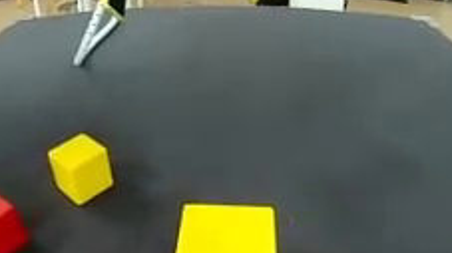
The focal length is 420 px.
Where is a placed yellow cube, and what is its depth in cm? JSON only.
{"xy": [226, 240], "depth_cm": 13.0}
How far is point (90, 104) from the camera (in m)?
0.373
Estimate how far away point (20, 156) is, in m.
0.312
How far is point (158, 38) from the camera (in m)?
0.493
